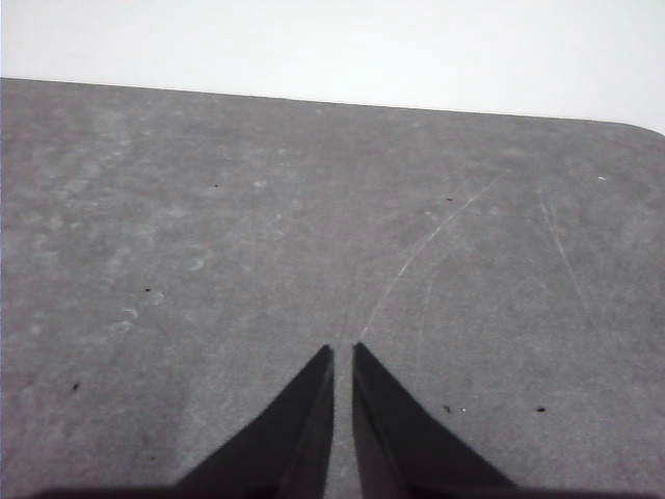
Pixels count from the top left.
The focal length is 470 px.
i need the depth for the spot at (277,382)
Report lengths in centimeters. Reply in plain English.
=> 26 centimetres from the camera.
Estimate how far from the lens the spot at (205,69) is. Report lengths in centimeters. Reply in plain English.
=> The depth is 65 centimetres.
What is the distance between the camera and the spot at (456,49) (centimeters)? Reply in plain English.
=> 64 centimetres or so.
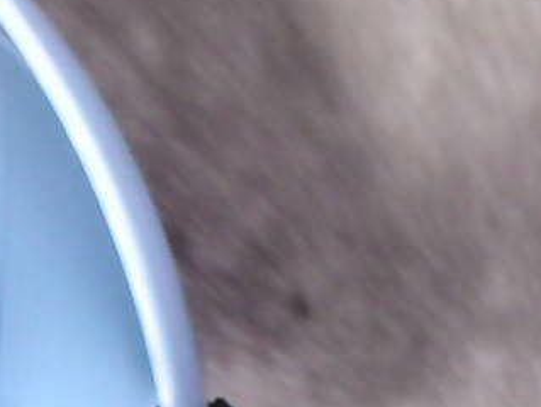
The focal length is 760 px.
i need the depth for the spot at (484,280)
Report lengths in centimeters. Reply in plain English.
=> 12 centimetres from the camera.
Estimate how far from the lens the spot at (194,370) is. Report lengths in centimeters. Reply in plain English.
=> The depth is 11 centimetres.
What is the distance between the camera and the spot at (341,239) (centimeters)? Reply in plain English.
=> 13 centimetres or so.
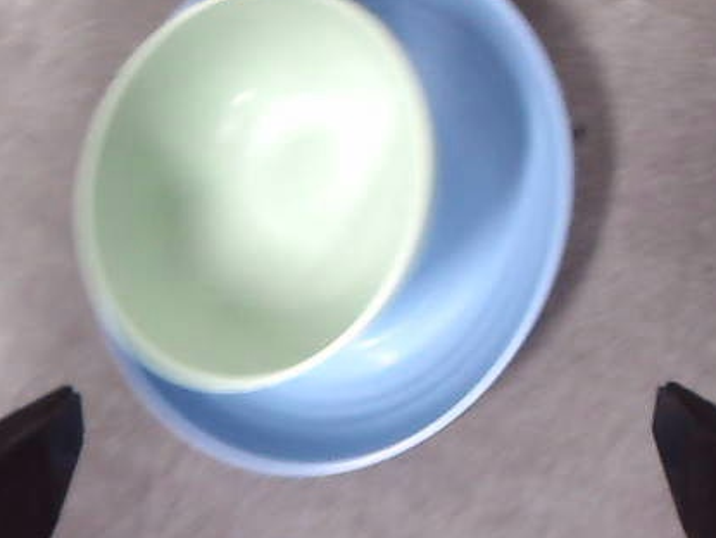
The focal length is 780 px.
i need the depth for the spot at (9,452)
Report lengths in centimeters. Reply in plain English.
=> 10 centimetres from the camera.
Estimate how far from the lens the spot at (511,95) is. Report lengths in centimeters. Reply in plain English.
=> The depth is 27 centimetres.
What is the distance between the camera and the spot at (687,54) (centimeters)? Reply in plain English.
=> 26 centimetres or so.
